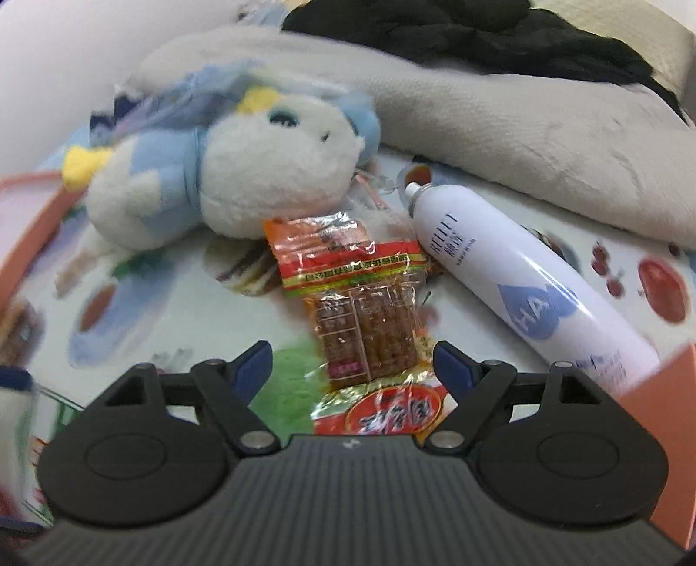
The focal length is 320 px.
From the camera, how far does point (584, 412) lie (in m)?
0.055

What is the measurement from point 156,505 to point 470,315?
23.0cm

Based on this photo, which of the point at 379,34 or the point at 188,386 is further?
the point at 379,34

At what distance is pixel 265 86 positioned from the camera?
0.722ft

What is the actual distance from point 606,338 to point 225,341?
255 mm

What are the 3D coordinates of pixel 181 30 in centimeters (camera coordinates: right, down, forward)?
(-72.1, -101.8, 94.0)

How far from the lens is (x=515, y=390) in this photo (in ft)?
0.263

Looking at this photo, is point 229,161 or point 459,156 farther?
point 459,156

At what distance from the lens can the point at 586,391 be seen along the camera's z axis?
0.217 ft

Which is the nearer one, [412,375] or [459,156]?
[412,375]

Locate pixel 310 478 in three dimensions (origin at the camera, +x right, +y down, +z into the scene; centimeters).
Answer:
(-0.7, 3.5, 4.6)

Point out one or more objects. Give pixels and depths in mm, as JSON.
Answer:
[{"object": "grey blanket", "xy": [500, 117], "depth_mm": 292}, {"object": "white spray bottle", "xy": [522, 278], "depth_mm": 188}, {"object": "red packet", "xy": [383, 413], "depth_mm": 167}]

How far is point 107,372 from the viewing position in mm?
190

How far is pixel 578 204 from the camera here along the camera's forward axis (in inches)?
11.43

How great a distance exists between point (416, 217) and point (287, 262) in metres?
0.114

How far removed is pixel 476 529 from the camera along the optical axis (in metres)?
0.033

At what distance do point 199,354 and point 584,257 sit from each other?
357 millimetres

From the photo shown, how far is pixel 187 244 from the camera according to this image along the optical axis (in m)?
0.269
